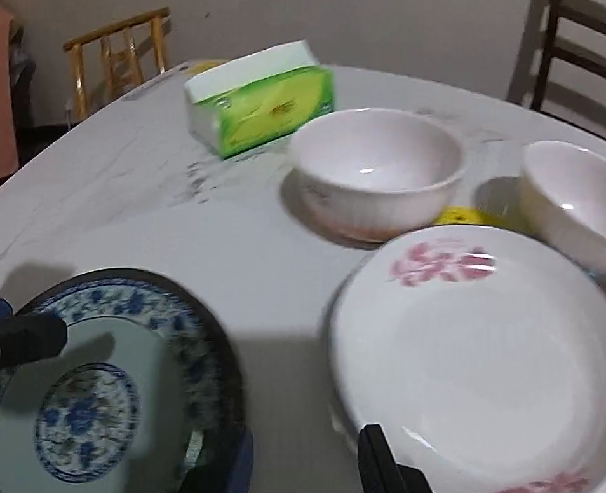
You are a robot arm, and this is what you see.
Q1. Say which is nearer to the lens: pixel (115, 350) or pixel (5, 196).
A1. pixel (115, 350)

Q2. Where along the depth axis is pixel (575, 362), counting from the camera (cm)?
A2. 17.6

Q3. Please estimate how far pixel (119, 368) lies from pixel (5, 196). Report lengths in cm.
A3. 40.4

Q4. What's the distance between pixel (429, 361) and pixel (115, 350) (cm)?
A4. 18.0

Q5. How far is pixel (575, 362) from pixel (403, 104) (cm)?
A5. 35.2

Q6. how much further back is pixel (403, 104) compared to pixel (119, 368)
Report lengths in cm.
A6. 24.0

Q7. Which is further off, pixel (429, 361) or pixel (337, 486)?
A7. pixel (429, 361)

